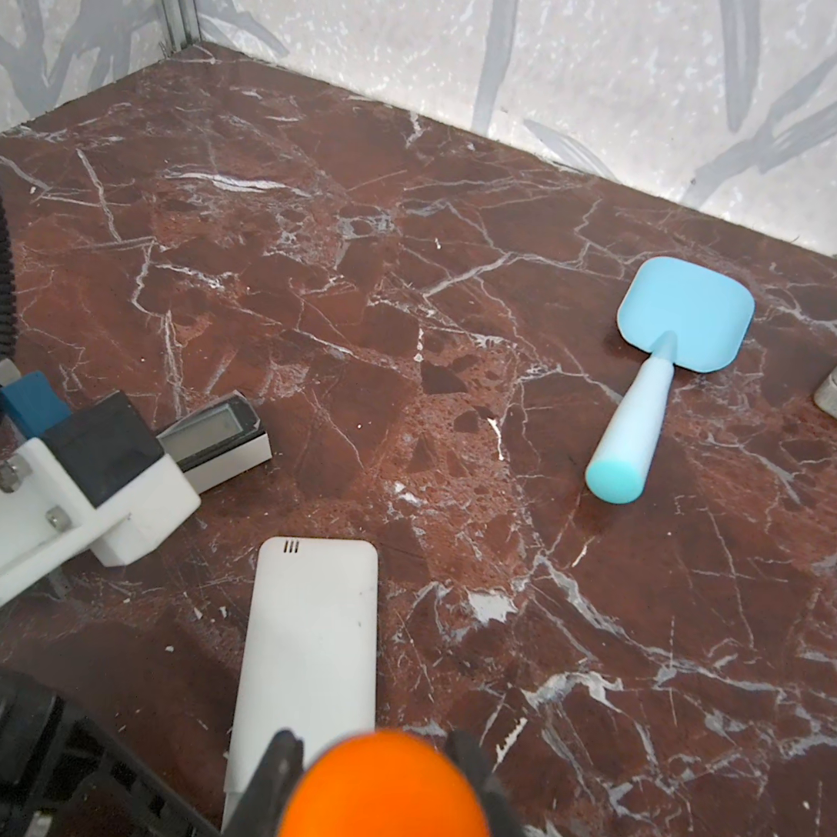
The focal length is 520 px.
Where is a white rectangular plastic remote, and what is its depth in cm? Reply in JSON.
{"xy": [305, 689], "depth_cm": 20.1}
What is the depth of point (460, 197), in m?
0.418
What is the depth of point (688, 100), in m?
0.409
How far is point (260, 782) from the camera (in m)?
0.078
